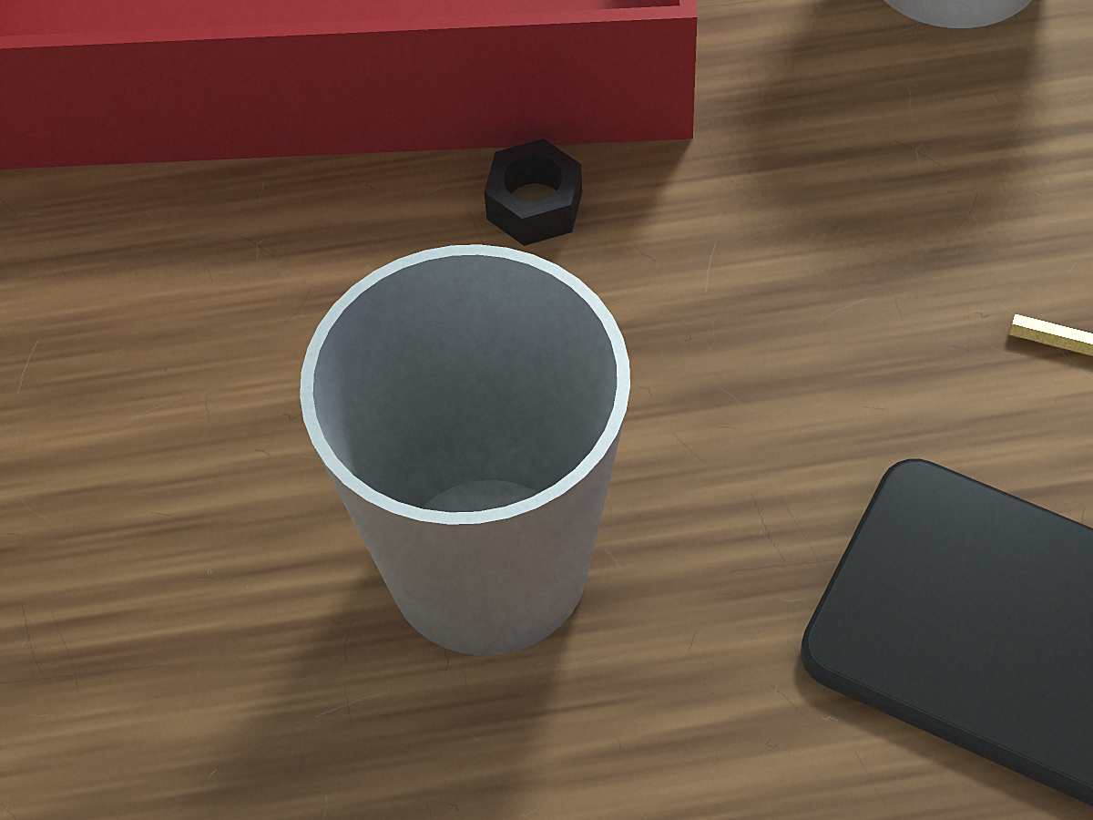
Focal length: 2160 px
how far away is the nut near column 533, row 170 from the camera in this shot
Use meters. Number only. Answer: 0.636
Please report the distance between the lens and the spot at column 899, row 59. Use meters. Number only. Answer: 0.661
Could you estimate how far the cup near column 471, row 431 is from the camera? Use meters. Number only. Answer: 0.567
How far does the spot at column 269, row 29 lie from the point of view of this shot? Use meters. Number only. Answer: 0.605
